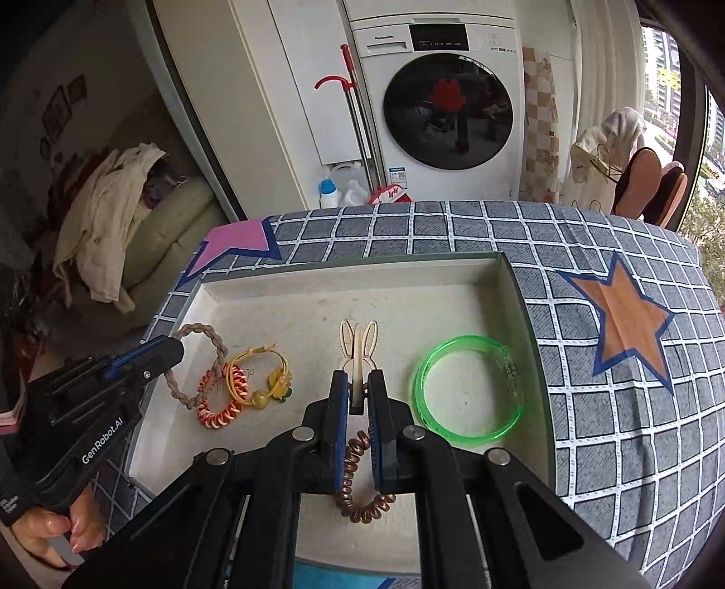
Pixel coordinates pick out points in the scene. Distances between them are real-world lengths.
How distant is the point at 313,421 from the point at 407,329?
5.32 inches

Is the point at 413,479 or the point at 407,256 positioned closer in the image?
the point at 413,479

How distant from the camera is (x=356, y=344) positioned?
0.463 ft

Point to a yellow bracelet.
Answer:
[273,378]

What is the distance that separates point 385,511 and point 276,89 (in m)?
1.029

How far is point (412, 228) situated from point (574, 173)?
780 mm

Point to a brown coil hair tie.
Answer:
[358, 490]

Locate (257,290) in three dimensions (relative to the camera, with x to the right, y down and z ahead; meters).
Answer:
(-0.094, -0.018, 0.257)

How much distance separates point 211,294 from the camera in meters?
0.268

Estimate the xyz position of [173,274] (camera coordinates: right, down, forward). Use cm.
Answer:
(-61.1, -11.6, 78.9)

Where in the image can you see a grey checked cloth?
[612, 408]

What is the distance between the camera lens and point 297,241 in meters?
0.315

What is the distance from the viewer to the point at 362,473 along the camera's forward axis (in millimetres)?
150

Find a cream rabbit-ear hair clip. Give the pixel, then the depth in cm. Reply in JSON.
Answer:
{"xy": [359, 345], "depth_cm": 14.1}

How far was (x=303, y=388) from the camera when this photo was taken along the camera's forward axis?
196 millimetres

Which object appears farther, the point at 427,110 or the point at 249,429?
the point at 427,110

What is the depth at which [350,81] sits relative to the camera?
2.073 ft

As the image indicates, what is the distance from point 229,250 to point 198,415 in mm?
231

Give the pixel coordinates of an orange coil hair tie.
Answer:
[218, 408]

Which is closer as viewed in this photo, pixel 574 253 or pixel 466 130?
pixel 574 253

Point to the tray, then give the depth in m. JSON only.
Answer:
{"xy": [521, 308], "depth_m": 0.162}

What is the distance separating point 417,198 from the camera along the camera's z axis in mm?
1147

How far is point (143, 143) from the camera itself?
0.810 meters
